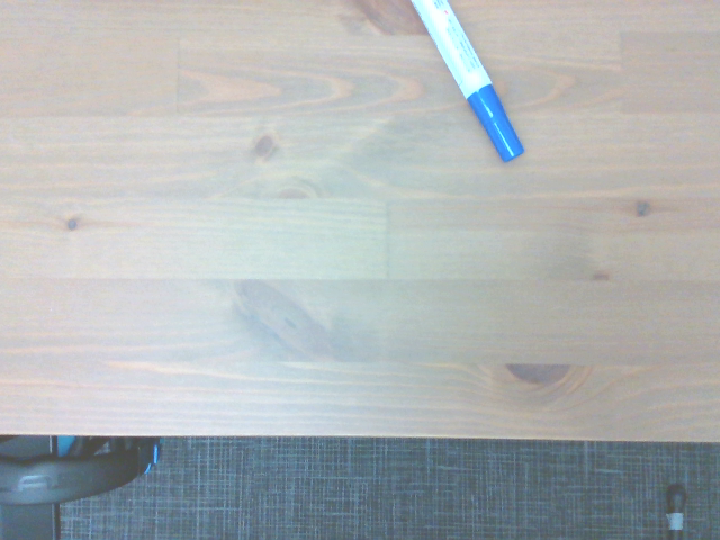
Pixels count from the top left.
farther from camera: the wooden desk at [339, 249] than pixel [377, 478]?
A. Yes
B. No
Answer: B
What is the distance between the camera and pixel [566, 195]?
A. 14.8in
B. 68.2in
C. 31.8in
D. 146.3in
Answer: A
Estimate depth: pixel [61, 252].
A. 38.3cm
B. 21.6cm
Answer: A
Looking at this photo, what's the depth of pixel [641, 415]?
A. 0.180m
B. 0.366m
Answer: B
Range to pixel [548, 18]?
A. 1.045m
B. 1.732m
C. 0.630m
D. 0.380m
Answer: D
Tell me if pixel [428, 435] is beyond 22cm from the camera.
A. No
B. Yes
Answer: B
